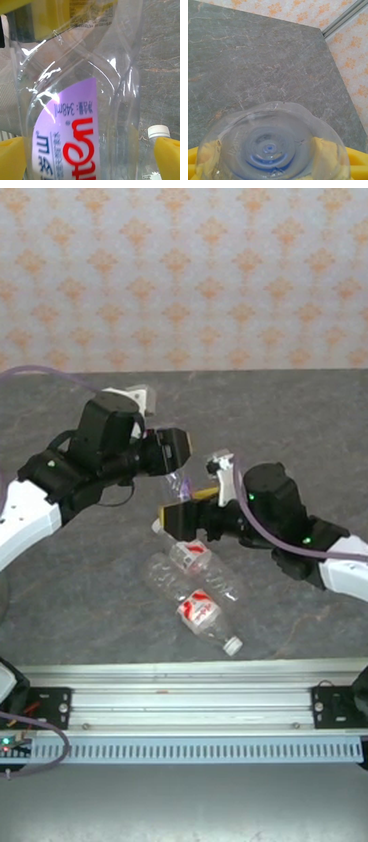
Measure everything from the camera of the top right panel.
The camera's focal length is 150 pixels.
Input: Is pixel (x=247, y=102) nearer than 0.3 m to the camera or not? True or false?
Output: false
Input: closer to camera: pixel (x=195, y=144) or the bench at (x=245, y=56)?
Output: pixel (x=195, y=144)
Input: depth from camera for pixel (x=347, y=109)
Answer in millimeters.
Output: roughly 608 mm
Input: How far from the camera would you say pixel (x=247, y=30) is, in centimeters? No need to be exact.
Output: roughly 47 cm
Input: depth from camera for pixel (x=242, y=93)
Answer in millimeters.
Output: roughly 382 mm
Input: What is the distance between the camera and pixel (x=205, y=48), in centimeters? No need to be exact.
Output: roughly 37 cm
